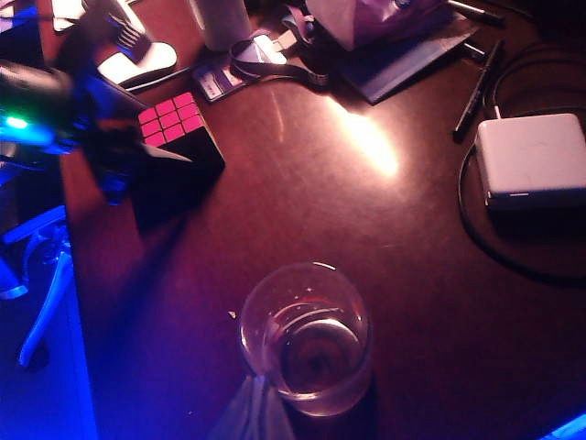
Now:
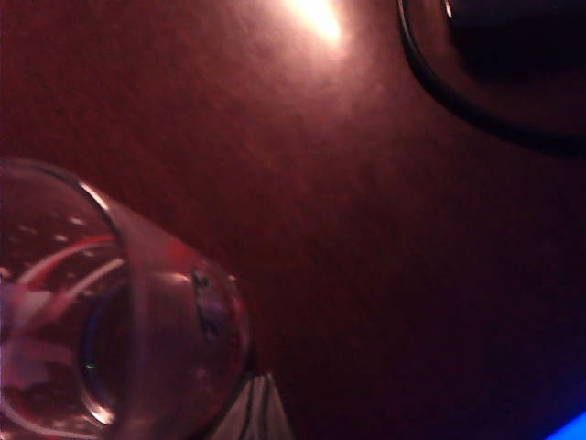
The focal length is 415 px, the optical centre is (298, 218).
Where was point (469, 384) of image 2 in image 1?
[498, 402]
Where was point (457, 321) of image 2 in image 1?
[492, 368]
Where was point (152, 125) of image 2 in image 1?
[317, 245]
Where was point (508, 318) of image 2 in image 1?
[520, 368]
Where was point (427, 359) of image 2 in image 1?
[475, 387]
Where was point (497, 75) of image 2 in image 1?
[513, 237]
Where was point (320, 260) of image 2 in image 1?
[414, 328]
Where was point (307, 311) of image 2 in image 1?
[407, 355]
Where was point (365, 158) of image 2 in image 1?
[439, 274]
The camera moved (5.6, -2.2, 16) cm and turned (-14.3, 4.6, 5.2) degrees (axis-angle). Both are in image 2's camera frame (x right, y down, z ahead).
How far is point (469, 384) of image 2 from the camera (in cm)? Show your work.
Match in image 1: (498, 402)
Lens distortion: small
Without the rotation = (498, 402) rotated by (14.3, -4.6, -5.2) degrees = (456, 269)
Shift in y = 269 - 384 = -115 px
Pixels from centre = 269 - 218 = 51 px
Depth = (focal length · move down - pixels from centre · move ahead) / shift = (415 · (-2.2) - 51 · 16) / (-115) = (-913 - 816) / (-115) = -1729 / (-115) = 15.0 cm
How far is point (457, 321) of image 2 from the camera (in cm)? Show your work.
Match in image 1: (492, 368)
Lens distortion: small
Without the rotation = (492, 368) rotated by (14.3, -4.6, -5.2) degrees = (451, 241)
Shift in y = 241 - 321 = -80 px
Pixels from centre = 241 - 218 = 23 px
Depth = (focal length · move down - pixels from centre · move ahead) / shift = (415 · (-2.2) - 23 · 16) / (-80) = (-913 - 368) / (-80) = -1281 / (-80) = 16.0 cm
